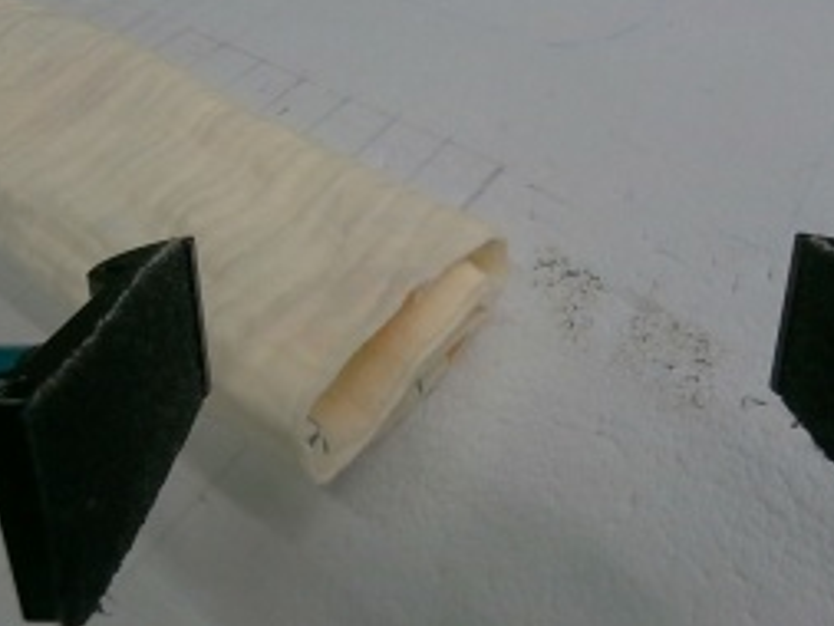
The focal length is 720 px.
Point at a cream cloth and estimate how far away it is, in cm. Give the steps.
Position in the image: (57, 136)
Endpoints: (39, 279), (186, 72)
Span in pixels = √((186 - 39)² + (279 - 72)²) = 254 px
True span ≈ 7.1 cm
Depth = focal length × true span / span in pixels = 720 × 7.1 / 254 = 20.1 cm
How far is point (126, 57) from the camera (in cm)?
21.4
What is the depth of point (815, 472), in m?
0.145
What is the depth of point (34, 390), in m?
0.063
